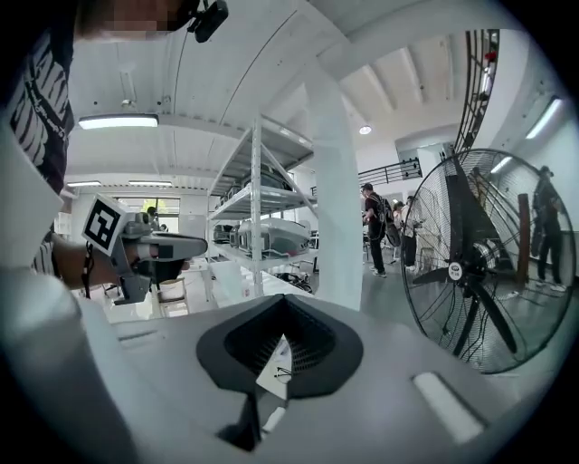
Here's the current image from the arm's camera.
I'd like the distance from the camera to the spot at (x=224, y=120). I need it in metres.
~1.62 metres
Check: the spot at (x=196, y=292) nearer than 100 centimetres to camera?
No
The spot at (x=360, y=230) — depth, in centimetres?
~86 centimetres
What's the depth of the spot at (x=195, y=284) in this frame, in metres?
~2.69 metres
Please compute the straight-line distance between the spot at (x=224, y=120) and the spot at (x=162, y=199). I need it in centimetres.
~436 centimetres
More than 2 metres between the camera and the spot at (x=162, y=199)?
Yes
